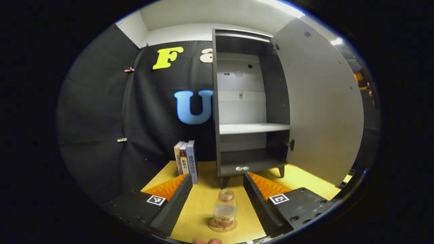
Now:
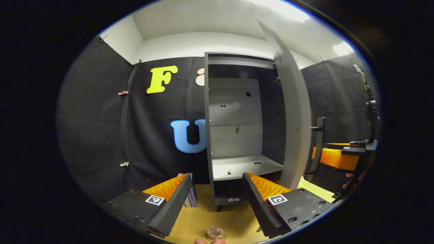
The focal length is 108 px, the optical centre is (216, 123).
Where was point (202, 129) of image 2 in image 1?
[206, 99]
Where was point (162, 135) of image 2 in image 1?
[165, 106]
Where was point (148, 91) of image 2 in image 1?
[154, 67]
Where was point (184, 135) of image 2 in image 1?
[188, 105]
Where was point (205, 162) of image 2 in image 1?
[208, 134]
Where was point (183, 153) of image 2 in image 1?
[186, 125]
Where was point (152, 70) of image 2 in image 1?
[158, 51]
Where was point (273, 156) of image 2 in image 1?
[278, 119]
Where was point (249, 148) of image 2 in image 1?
[254, 114]
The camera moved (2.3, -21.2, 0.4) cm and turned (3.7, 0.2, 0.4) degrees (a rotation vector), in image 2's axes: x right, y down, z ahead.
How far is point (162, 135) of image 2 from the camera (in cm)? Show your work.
Match in image 1: (165, 106)
Lens distortion: too large to triangulate
Depth by eye ≈ 81.5 cm
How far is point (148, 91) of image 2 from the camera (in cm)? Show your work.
Match in image 1: (154, 67)
Lens distortion: too large to triangulate
Depth by eye ≈ 79.5 cm
